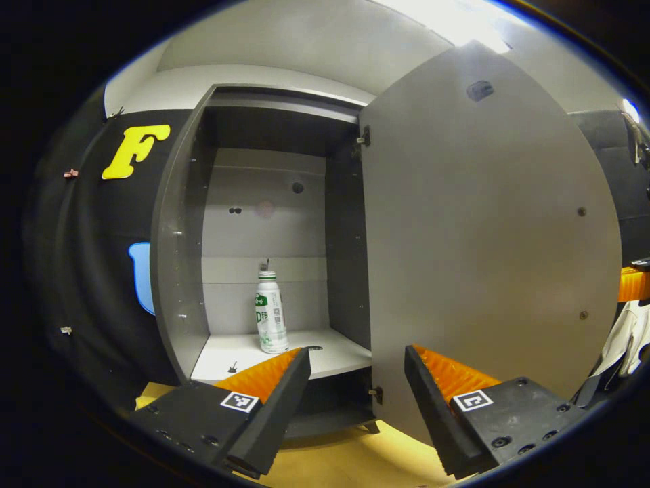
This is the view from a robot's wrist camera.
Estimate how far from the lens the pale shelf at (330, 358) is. 15.3 in
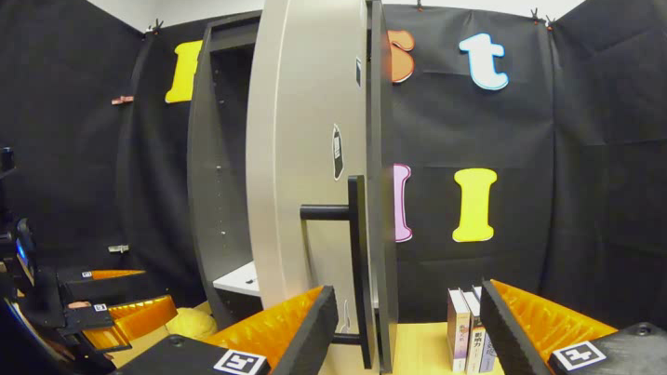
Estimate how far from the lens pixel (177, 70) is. 46.3 in
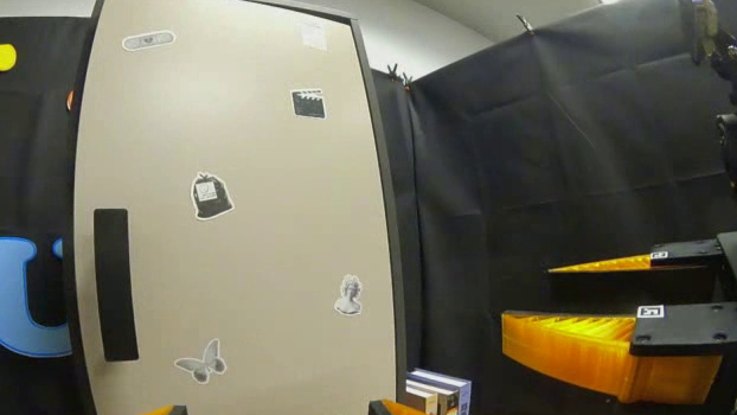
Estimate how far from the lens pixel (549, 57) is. 46.9 in
